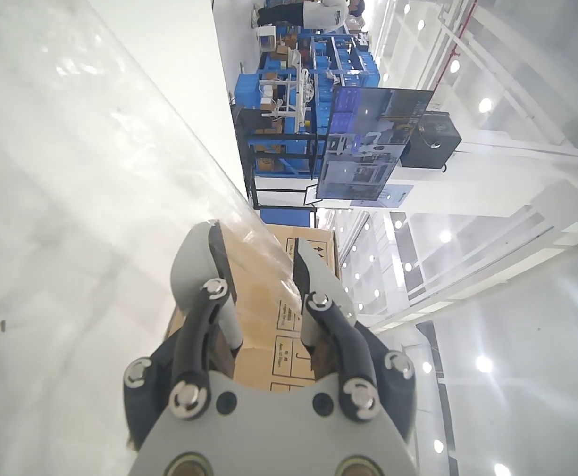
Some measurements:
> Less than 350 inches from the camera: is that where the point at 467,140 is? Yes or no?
yes
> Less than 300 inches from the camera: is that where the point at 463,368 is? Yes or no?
yes
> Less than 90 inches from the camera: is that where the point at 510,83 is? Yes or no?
no
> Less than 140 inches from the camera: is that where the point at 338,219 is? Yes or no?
no
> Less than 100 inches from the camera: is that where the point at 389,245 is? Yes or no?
no
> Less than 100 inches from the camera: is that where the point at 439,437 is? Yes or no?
no
